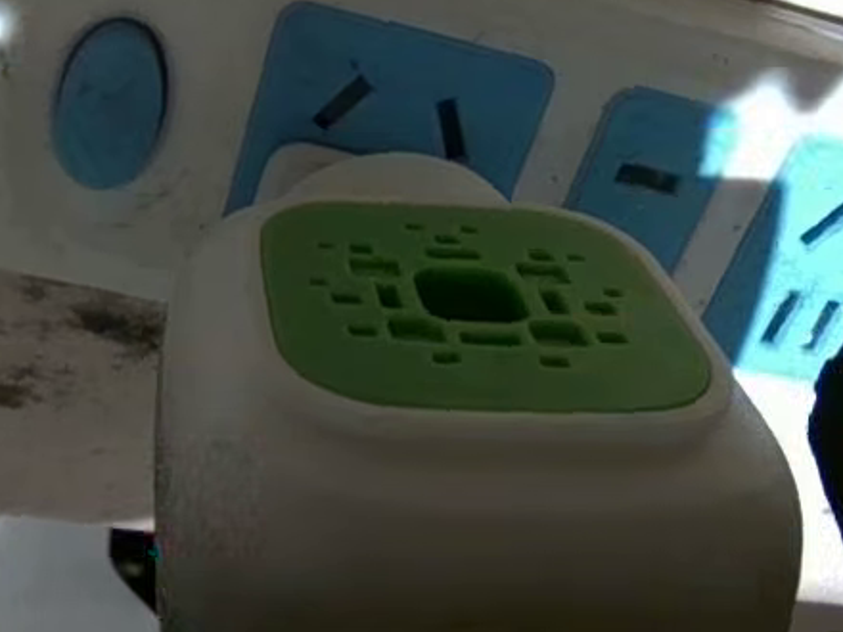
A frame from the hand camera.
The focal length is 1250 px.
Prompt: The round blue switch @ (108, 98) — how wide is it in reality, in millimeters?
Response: Around 13 mm.

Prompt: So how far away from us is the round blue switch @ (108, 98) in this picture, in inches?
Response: Around 5.8 in.

